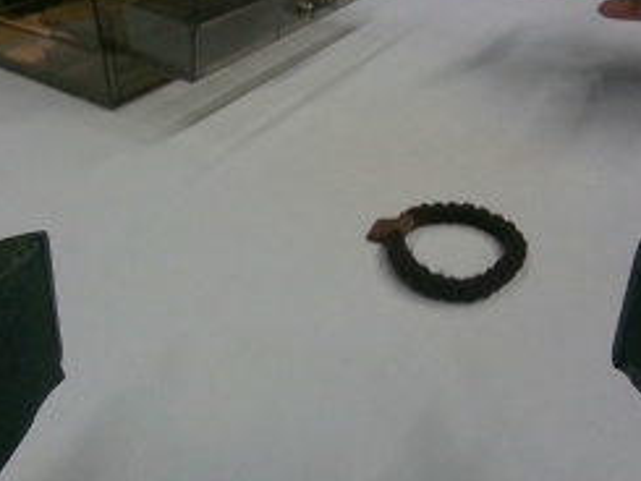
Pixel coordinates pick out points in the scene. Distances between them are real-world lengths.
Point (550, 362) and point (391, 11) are 15.0in apart.
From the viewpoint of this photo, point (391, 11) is 19.7in away.
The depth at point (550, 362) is 8.2in.
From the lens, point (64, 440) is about 6.8in away.
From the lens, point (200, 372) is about 7.7in away.
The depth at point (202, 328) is 8.3in.
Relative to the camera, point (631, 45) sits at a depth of 18.0in.
